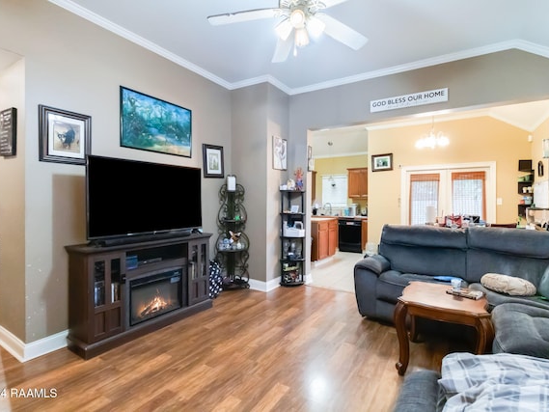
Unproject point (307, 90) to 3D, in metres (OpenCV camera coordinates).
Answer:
(0.51, -1.79, 4.40)

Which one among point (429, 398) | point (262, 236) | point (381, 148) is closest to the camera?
point (429, 398)

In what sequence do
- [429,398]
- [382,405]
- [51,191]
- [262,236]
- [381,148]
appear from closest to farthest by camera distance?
[429,398], [382,405], [51,191], [262,236], [381,148]

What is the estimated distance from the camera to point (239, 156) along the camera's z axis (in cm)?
434

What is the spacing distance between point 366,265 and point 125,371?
2.34m

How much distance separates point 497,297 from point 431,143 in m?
3.66

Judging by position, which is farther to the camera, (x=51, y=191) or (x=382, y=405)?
(x=51, y=191)

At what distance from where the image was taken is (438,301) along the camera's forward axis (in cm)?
208

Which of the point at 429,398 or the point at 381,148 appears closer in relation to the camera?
the point at 429,398

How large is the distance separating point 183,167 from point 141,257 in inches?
42.4

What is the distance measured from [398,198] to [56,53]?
20.5 ft

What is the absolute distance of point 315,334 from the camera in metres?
2.75

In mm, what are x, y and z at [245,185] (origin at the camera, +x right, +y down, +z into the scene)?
(-431, -306, 4306)

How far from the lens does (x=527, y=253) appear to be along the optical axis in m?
2.70

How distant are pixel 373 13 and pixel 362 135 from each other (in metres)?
4.95

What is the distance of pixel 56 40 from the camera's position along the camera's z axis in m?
2.53

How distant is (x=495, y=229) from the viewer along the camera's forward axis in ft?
9.72

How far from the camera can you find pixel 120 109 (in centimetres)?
300

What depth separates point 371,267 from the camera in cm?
298

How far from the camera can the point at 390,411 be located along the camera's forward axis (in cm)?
171

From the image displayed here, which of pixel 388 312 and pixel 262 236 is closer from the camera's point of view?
pixel 388 312

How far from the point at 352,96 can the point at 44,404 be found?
173 inches

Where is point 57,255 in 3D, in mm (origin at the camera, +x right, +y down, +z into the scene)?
(-1895, 429, 2534)
